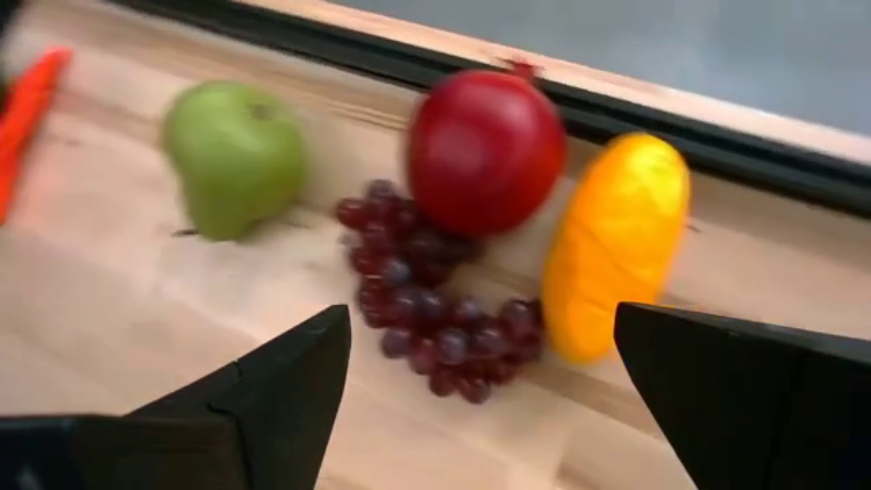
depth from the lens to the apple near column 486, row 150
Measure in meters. approximately 0.190 m
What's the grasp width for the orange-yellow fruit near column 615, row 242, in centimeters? approximately 5.2 cm
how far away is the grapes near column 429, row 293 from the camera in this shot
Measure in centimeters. approximately 21.7 cm
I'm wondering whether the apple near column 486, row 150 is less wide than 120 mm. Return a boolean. true
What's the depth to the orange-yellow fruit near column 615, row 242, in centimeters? approximately 18.5 cm
